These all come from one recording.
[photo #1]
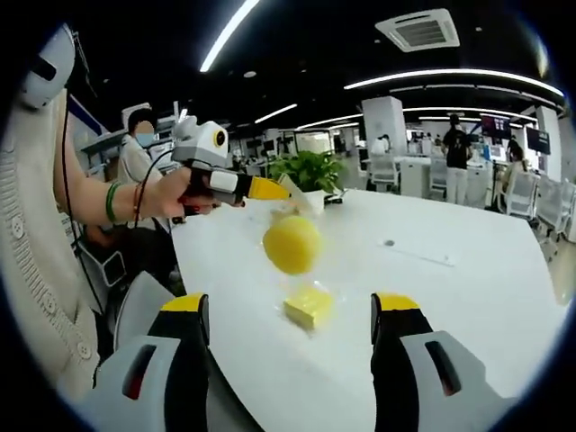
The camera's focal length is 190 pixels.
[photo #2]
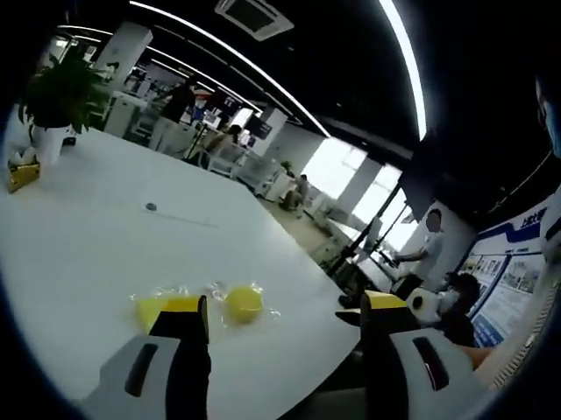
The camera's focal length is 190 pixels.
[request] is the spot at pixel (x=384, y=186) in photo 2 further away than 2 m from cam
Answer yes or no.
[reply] Yes
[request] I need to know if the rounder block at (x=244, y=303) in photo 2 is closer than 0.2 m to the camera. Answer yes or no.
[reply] No
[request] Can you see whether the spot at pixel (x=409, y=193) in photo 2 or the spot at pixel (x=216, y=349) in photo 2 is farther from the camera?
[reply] The spot at pixel (x=409, y=193) in photo 2
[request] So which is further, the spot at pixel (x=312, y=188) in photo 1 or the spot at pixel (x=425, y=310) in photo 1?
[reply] The spot at pixel (x=312, y=188) in photo 1
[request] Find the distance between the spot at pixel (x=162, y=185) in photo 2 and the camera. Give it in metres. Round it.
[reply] ~0.6 m
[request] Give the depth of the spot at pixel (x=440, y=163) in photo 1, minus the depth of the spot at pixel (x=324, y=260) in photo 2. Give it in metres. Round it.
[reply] -1.0 m
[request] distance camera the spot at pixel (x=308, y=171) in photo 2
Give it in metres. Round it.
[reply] ~5.8 m
